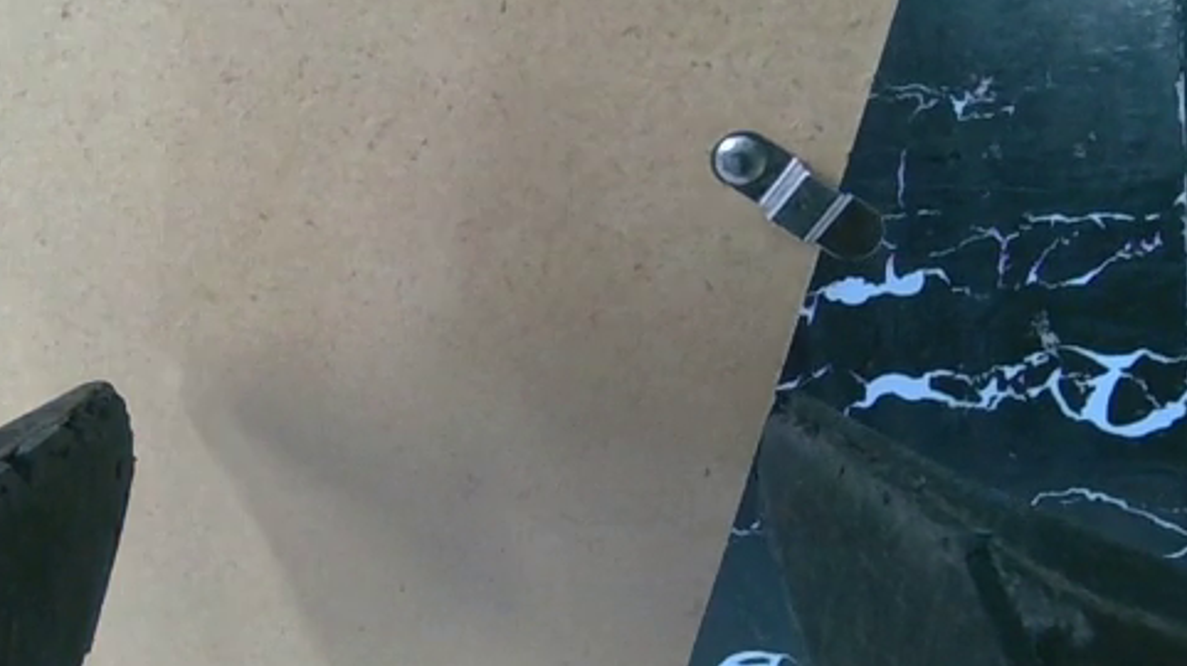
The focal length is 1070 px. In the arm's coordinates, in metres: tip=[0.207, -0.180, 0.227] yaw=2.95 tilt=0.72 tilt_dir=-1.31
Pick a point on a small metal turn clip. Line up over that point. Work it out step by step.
Small metal turn clip: pixel (805, 205)
Where the gripper would land: (447, 397)
Offset right in the picture ≈ 0.046 m
Offset up in the picture ≈ 0.031 m
Picture right, in the arm's axes = (cos(yaw), sin(yaw)) = (cos(2.95), sin(2.95)) = (-0.982, 0.190)
Picture up, in the arm's axes = (-sin(yaw), cos(yaw)) = (-0.190, -0.982)
Move = offset right · picture right + offset up · picture up = 0.046 · (-0.982, 0.190) + 0.031 · (-0.190, -0.982) = (-0.051, -0.022) m
Target = tip + move = (0.207, -0.180) + (-0.051, -0.022) = (0.156, -0.202) m
Length of the move = √((-0.051)² + (-0.022)²) = 0.056 m
Already lined up (within 0.02 m)? 0.056 ≥ 0.02, so no
